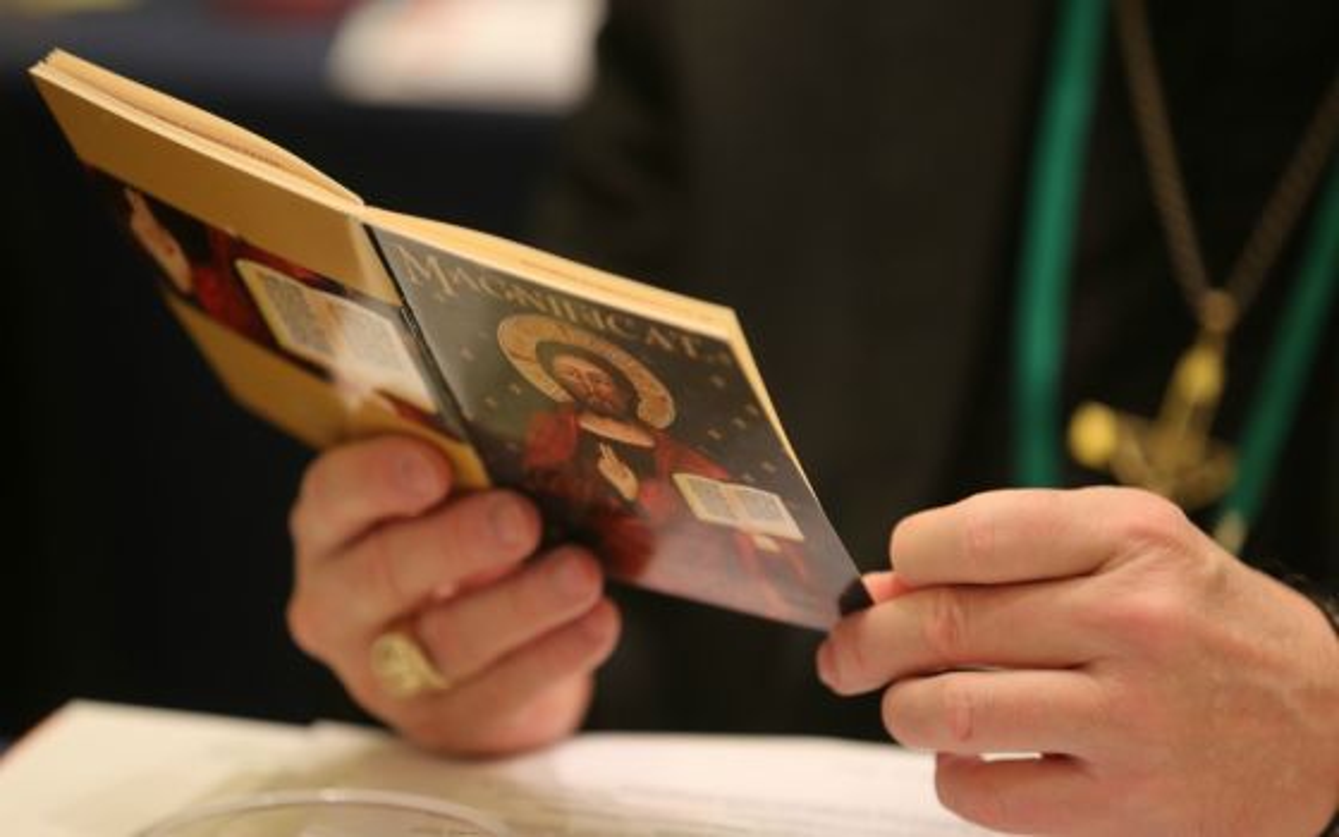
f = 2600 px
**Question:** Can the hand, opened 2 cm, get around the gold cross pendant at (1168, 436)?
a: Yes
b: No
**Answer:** b: No

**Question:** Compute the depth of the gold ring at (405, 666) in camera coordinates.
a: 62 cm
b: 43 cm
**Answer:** a: 62 cm

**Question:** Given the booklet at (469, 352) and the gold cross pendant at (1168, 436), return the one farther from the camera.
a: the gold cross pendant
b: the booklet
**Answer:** a: the gold cross pendant

